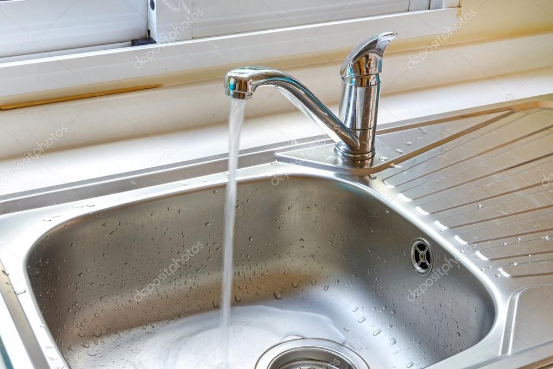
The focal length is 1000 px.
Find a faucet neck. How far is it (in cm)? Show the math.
Location: (362, 94)
Endpoints: (353, 159), (371, 38)
Span in pixels = sqrt((371 - 353)^2 + (159 - 38)^2) = 122 px
True span: about 13.5 cm
Depth = focal length * true span / span in pixels = 1000 * 13.5 / 122 = 110.7 cm
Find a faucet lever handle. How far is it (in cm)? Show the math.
Location: (366, 56)
Endpoints: (342, 78), (394, 32)
Span in pixels = sqrt((394 - 342)^2 + (78 - 32)^2) = 69 px
True span: about 7.5 cm
Depth = focal length * true span / span in pixels = 1000 * 7.5 / 69 = 108.7 cm
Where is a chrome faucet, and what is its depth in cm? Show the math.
Location: (352, 100)
Endpoints: (225, 81), (377, 101)
Span in pixels = sqrt((377 - 225)^2 + (101 - 81)^2) = 153 px
True span: about 16.6 cm
Depth = focal length * true span / span in pixels = 1000 * 16.6 / 153 = 108.5 cm
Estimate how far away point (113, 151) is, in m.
1.142
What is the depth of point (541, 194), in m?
1.081
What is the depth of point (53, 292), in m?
0.992
